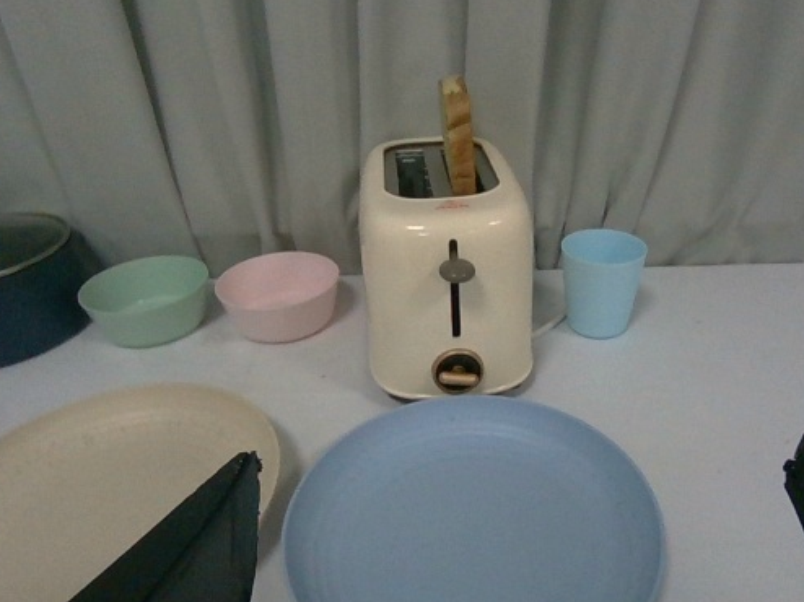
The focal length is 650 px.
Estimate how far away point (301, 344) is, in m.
0.611
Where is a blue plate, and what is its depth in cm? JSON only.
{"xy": [474, 537], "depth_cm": 40.2}
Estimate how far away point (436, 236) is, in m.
0.450
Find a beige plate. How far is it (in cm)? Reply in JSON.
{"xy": [78, 508], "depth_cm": 43.1}
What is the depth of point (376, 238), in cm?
46.4
